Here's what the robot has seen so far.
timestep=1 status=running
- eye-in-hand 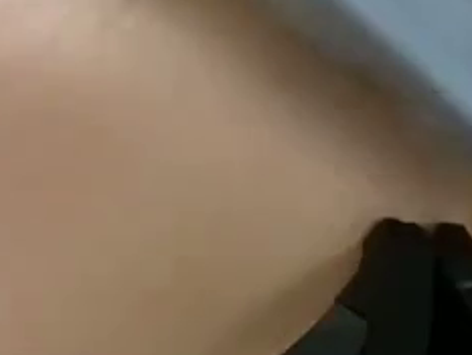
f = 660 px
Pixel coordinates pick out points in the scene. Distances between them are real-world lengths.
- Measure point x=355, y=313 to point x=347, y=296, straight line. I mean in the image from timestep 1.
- 0.5 cm
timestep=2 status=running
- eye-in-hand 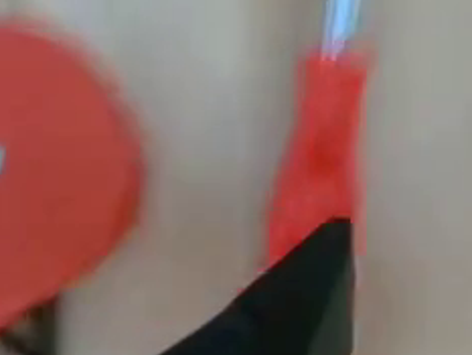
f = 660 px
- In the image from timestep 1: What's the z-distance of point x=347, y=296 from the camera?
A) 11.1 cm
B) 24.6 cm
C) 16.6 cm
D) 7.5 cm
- D) 7.5 cm
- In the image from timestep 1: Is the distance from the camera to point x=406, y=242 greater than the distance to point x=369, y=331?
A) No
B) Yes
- B) Yes
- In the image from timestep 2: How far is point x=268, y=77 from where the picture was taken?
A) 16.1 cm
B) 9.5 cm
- A) 16.1 cm
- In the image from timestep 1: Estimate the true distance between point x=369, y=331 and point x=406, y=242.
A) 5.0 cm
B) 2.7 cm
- B) 2.7 cm
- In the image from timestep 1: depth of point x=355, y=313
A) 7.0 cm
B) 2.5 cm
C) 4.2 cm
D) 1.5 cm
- A) 7.0 cm
